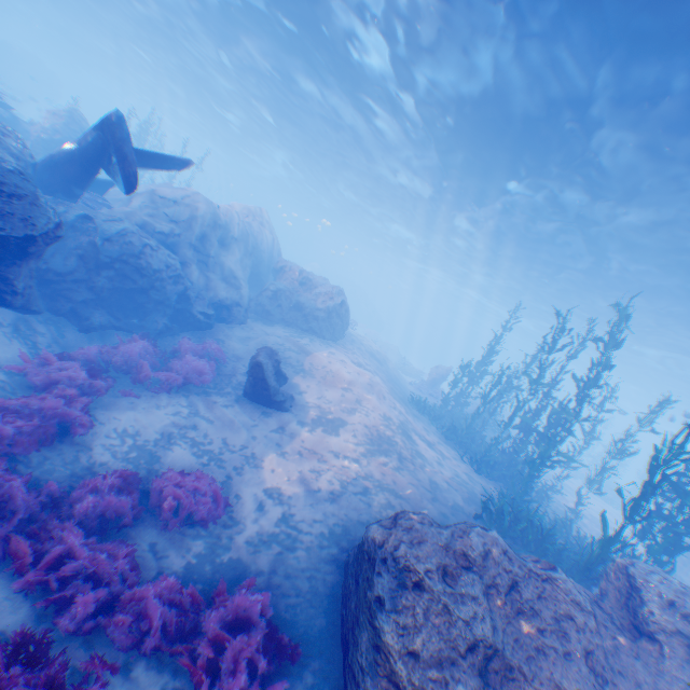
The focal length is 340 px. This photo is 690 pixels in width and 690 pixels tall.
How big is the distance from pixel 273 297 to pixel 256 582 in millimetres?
13368

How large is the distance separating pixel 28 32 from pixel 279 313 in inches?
2475

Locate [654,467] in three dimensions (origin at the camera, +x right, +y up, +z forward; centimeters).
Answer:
(683, -269, 760)

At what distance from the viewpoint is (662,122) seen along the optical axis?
1058cm

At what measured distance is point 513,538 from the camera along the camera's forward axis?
9.01 metres

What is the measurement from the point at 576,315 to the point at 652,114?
24434 mm

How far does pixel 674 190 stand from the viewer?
12688mm

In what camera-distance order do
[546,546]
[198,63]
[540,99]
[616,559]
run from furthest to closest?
[198,63] > [540,99] > [546,546] > [616,559]

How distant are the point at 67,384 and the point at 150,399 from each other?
192 cm

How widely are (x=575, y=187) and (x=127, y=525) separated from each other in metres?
19.9

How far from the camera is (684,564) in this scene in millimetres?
14750

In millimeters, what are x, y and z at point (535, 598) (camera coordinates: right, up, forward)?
(3019, -4028, 5473)

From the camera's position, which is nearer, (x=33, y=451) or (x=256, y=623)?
(x=256, y=623)

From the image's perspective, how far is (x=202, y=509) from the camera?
6.93m

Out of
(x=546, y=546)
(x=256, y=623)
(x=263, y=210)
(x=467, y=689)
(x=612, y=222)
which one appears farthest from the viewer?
(x=263, y=210)

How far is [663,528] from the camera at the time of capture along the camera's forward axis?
8.45m

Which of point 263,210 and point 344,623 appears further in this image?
point 263,210

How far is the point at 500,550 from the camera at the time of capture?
577 cm

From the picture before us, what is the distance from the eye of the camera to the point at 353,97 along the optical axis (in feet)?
60.6

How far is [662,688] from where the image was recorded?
509 centimetres

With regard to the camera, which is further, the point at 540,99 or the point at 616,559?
the point at 540,99

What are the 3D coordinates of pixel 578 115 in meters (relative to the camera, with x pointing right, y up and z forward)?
(8.10, 7.95, 11.98)

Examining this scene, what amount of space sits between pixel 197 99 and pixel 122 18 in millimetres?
8229
